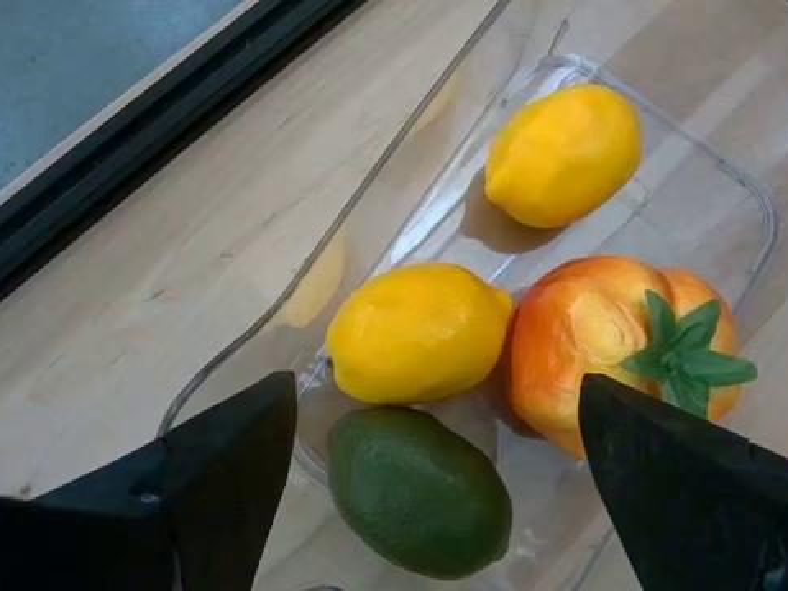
Question: If this photo were mirrored by mistake, on which side of the green fruit @ (421, 501) would the yellow lemon @ (563, 155) appear, left or right?
Answer: Left.

Question: Picture a shutter sliding down over the image from the top. Which gets covered first: the green fruit @ (421, 501) or the yellow lemon @ (563, 155)?
Answer: The yellow lemon.

